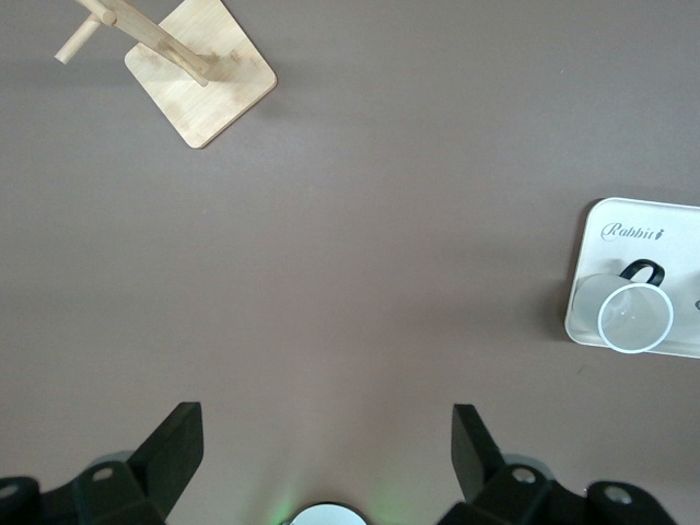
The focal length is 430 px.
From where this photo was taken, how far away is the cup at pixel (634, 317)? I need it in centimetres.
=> 61.6 centimetres
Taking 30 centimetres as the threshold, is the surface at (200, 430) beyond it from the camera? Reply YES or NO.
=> NO
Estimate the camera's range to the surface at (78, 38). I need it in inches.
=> 15.0 inches
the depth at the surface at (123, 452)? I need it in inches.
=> 28.2 inches
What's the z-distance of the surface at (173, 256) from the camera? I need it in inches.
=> 25.6 inches
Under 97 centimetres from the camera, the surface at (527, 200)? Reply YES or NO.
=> YES
